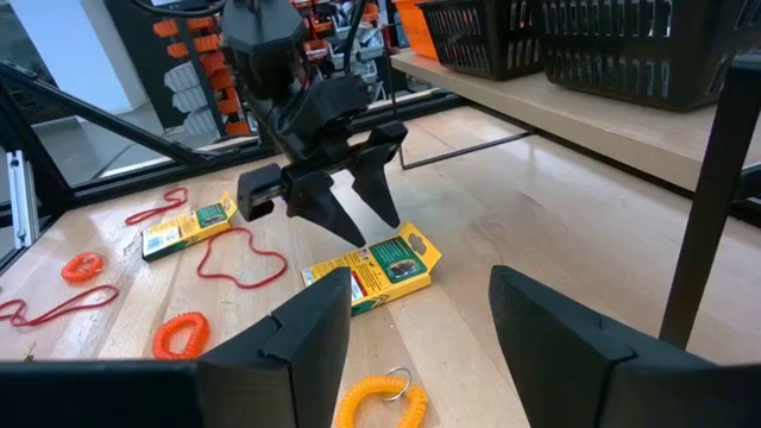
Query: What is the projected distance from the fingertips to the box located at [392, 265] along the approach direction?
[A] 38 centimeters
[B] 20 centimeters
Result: B
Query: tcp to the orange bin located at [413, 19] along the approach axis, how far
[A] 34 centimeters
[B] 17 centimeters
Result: A
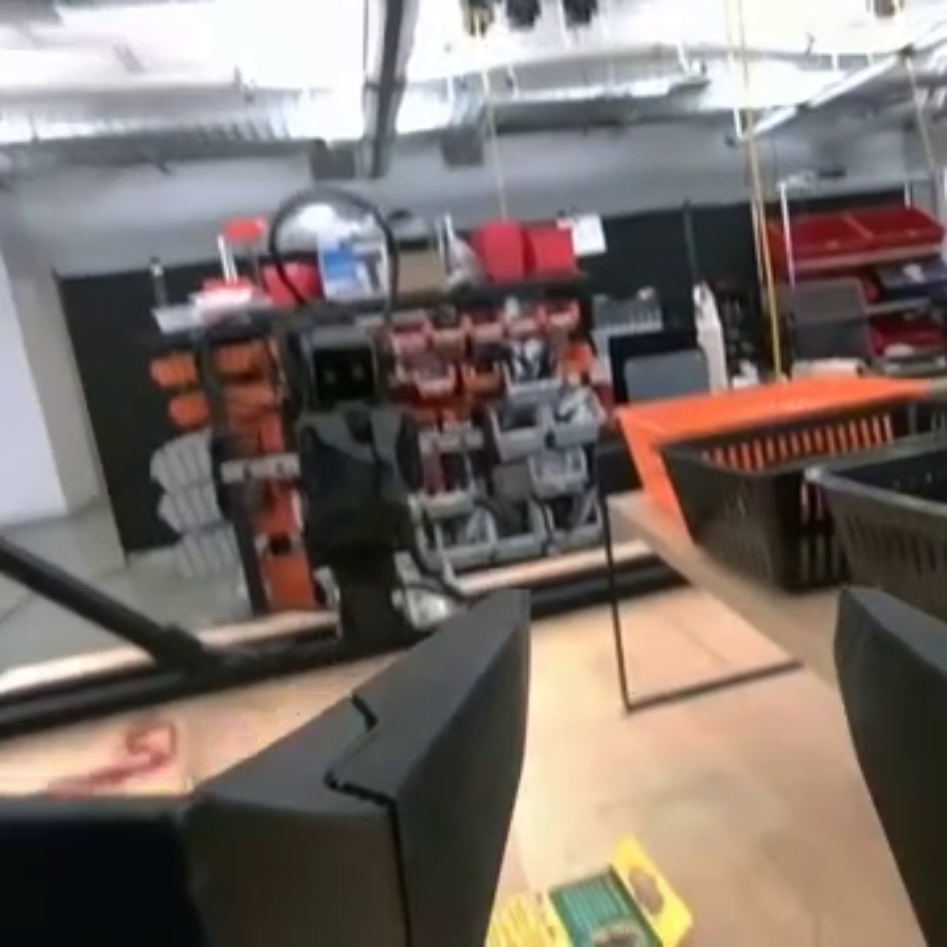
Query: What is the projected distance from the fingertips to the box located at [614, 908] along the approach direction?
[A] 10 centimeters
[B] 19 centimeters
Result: B
